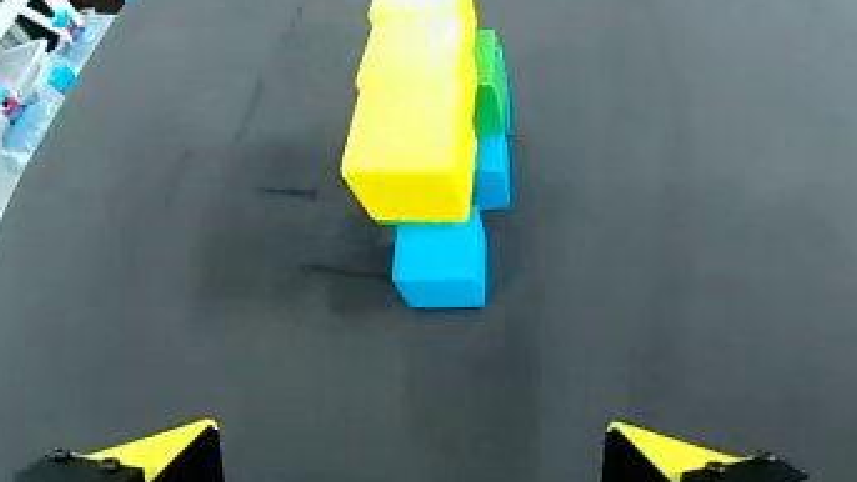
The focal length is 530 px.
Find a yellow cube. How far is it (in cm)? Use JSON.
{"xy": [411, 141], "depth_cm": 14.0}
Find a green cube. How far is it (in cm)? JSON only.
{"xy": [488, 53], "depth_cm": 18.8}
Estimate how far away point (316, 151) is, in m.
0.263
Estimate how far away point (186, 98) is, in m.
0.311
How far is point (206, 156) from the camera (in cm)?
28.2
